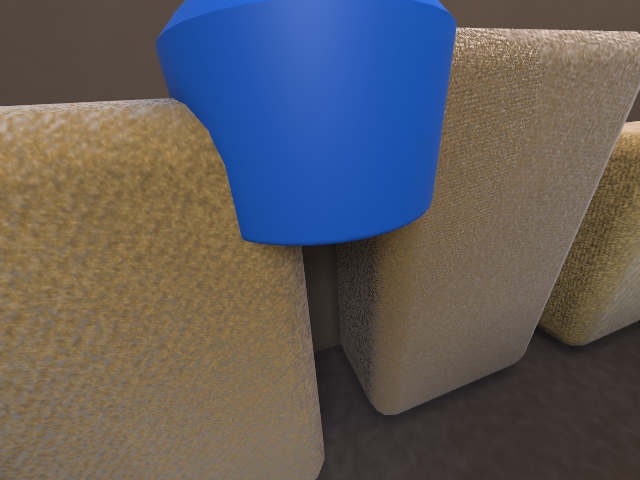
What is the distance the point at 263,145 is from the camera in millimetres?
276

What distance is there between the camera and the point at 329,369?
1116mm

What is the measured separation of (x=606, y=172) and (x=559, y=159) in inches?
19.22

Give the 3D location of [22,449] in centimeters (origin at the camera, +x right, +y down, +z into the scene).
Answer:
(-45.0, 31.7, 37.8)

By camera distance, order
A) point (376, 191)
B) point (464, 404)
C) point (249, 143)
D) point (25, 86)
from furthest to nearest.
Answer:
1. point (464, 404)
2. point (25, 86)
3. point (376, 191)
4. point (249, 143)

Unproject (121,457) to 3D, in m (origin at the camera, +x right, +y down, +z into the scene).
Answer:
(-0.355, 0.389, 0.447)

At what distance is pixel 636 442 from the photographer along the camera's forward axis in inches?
31.98

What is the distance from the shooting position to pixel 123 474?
46.6cm

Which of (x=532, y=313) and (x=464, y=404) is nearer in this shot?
(x=532, y=313)

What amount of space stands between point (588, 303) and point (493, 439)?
66.0 centimetres

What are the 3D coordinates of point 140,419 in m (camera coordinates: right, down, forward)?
(-0.306, 0.306, 0.426)

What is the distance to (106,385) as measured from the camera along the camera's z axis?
0.379m

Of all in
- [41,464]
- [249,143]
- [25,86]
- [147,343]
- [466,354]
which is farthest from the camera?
[466,354]

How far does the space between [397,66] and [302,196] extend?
167 millimetres

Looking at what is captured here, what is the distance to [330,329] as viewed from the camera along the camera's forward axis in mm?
1169

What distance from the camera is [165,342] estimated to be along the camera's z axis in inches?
14.98

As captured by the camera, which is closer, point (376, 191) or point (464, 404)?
point (376, 191)

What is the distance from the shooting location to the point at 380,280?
651 mm

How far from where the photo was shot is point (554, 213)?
688 mm

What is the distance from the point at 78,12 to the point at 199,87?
56.1 cm

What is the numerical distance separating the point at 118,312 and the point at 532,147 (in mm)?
842

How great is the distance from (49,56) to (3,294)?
576 mm

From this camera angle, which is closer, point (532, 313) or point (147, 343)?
point (147, 343)
